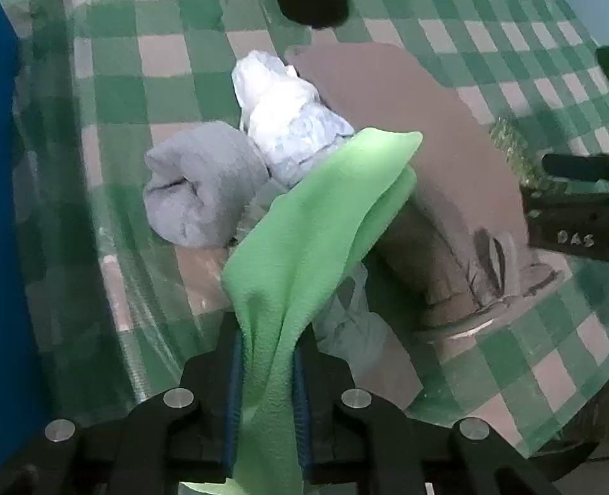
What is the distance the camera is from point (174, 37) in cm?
20.8

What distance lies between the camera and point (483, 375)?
0.681 ft

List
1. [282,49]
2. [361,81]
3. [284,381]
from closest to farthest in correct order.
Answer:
[284,381] < [361,81] < [282,49]

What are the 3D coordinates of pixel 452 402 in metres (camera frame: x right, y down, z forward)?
(0.086, 0.088, 0.198)

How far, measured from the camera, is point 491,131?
27.5cm

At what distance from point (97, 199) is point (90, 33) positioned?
11.5 cm

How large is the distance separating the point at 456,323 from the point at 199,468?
0.453ft

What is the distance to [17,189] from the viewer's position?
0.532 ft

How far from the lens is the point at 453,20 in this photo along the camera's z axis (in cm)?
29.3

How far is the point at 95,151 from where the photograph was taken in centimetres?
16.9

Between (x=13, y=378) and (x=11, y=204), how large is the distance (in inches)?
3.68

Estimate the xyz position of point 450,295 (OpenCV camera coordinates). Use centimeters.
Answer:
(6.9, 2.3, 17.5)

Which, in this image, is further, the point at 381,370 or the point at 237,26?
the point at 237,26

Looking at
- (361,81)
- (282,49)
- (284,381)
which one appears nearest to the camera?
(284,381)

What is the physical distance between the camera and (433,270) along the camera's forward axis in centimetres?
18.0

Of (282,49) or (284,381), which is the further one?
(282,49)

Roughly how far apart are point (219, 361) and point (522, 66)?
38.3 cm

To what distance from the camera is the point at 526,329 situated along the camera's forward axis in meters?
0.225

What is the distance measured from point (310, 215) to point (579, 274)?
10.25 inches

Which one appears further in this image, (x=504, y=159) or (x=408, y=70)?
(x=408, y=70)

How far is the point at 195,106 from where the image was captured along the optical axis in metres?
0.203

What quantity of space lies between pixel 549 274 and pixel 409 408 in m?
0.101

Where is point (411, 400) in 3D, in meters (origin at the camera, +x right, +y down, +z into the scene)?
(0.054, 0.076, 0.178)
